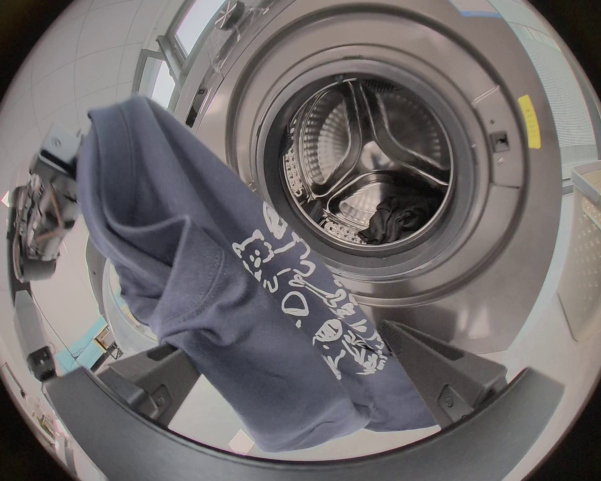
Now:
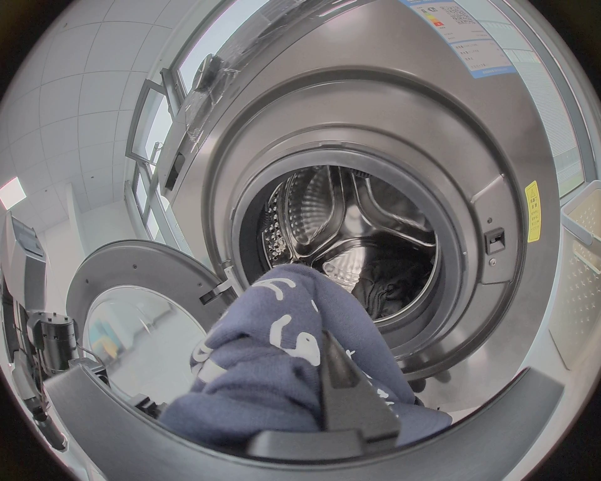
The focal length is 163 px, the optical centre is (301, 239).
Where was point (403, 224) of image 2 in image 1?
[420, 161]
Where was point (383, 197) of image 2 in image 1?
[400, 132]
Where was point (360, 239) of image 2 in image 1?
[377, 173]
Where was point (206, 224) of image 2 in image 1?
[229, 151]
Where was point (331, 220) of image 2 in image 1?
[348, 157]
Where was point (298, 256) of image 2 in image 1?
[314, 196]
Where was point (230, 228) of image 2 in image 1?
[254, 147]
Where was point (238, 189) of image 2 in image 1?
[264, 107]
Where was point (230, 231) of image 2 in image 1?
[254, 150]
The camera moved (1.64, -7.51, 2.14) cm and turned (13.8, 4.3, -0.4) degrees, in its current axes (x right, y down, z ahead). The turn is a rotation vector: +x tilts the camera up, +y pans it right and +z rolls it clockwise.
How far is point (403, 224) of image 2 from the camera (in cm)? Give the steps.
Same point in image 1: (420, 161)
Lens distortion: too large to triangulate
Depth by eye ~ 38.4 cm
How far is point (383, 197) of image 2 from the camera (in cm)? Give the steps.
Same point in image 1: (400, 132)
Lens distortion: too large to triangulate
Depth by eye ~ 38.4 cm
